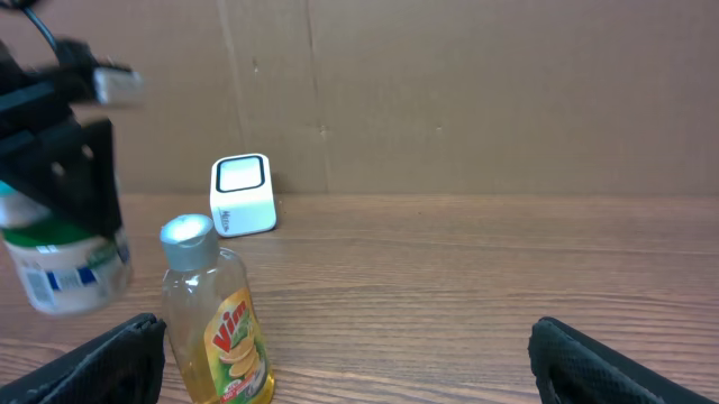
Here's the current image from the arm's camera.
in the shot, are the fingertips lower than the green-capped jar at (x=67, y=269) yes
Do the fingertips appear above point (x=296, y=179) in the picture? no
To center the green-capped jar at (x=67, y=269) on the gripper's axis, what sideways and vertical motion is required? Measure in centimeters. 19.1 to the left, then 6.9 down
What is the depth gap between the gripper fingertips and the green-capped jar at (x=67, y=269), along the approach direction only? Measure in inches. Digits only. 4.9
